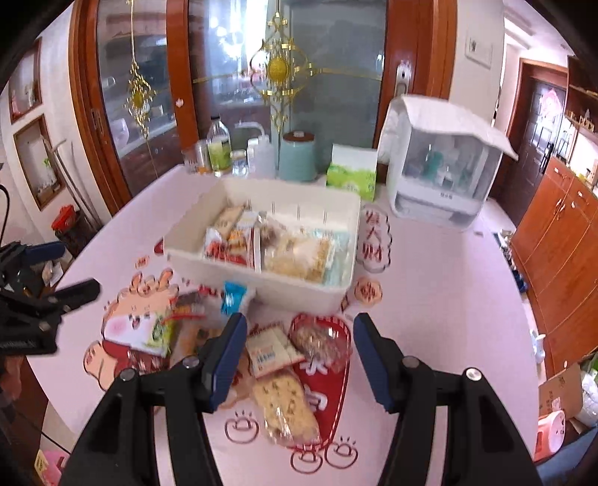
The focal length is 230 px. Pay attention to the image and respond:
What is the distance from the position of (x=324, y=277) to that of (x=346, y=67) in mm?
558

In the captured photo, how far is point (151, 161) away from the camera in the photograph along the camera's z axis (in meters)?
1.307

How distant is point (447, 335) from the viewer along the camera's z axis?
1.022 feet

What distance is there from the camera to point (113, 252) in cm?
43.3

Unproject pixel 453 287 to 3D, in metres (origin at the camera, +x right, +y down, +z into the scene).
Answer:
(0.307, 0.060, 0.380)

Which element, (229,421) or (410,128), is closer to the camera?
(229,421)

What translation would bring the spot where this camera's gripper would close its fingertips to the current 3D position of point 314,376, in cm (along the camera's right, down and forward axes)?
(1.9, 12.5, 15.0)

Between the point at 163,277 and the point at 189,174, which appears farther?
the point at 189,174

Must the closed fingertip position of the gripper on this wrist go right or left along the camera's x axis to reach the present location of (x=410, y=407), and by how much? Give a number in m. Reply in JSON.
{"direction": "right", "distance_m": 0.032}

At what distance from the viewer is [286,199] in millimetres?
480

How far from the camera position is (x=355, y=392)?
0.261 m

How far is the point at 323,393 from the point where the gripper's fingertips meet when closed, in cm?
19.7

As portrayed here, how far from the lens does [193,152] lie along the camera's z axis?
0.643 meters

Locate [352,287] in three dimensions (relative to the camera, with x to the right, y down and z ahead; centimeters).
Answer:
(9.1, 5.2, 38.4)

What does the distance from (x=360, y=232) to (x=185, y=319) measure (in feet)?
1.248

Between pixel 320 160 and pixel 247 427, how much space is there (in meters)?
0.706

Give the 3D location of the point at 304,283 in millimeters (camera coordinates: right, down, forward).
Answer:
(5, 33, 283)

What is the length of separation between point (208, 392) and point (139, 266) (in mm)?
463

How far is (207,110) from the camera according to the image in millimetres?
609

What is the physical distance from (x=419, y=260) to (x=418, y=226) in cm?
12.0

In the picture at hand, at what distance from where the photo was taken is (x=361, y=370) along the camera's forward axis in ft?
0.928

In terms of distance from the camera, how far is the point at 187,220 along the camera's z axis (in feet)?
1.286

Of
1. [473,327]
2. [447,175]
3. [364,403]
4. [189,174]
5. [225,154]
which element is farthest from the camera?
[189,174]

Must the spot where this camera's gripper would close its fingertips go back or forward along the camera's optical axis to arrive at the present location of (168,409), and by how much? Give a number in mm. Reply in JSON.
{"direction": "back", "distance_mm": 79}

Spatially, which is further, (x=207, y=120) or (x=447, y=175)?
(x=207, y=120)

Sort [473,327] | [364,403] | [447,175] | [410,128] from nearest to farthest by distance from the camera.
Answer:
[364,403] < [473,327] < [410,128] < [447,175]

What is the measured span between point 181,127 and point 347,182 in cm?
61.7
